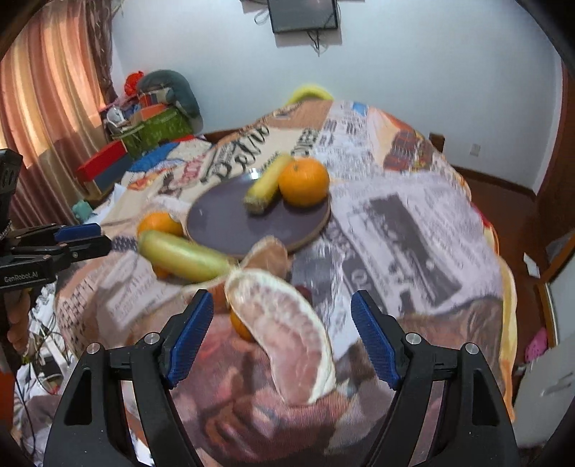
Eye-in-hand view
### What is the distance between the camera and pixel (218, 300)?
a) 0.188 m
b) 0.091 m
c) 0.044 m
a)

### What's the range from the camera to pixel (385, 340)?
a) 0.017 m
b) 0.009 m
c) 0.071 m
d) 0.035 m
c)

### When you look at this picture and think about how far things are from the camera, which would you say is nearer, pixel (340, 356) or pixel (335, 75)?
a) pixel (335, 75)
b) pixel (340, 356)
b)

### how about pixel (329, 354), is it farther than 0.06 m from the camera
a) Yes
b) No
a)

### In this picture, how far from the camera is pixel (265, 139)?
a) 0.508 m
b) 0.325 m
a)

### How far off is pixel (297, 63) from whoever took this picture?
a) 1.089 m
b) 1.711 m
a)

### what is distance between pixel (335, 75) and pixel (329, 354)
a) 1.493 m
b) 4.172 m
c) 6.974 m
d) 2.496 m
a)

